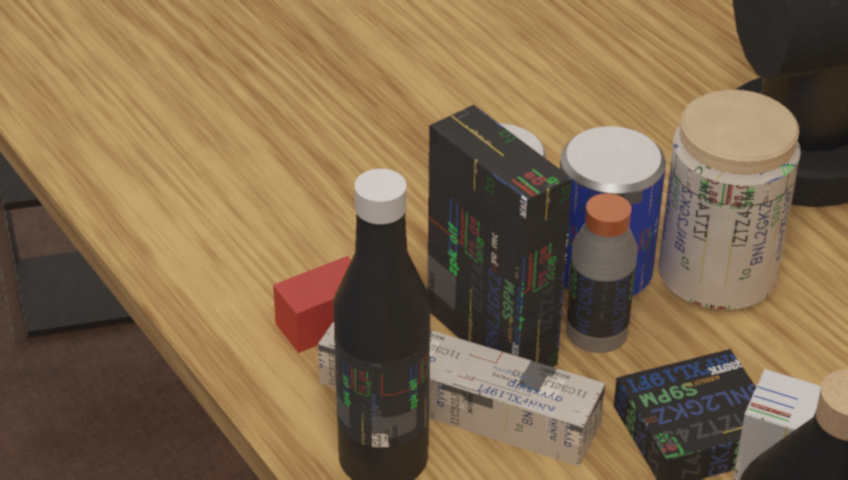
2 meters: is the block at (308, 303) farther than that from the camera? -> No
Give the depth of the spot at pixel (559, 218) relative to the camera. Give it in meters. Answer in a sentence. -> Looking through the camera, the spot at pixel (559, 218) is about 1.18 meters away.
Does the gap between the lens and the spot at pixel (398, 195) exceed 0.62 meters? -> Yes
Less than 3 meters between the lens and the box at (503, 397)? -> Yes
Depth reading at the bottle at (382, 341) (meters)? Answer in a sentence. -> The distance from the camera to the bottle at (382, 341) is 1.10 meters.
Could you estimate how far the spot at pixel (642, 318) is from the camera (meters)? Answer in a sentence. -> The scene depth at the spot at pixel (642, 318) is 1.31 meters.
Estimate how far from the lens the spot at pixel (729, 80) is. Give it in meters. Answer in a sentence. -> The spot at pixel (729, 80) is at a depth of 1.53 meters.
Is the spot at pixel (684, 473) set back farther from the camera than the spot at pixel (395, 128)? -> No
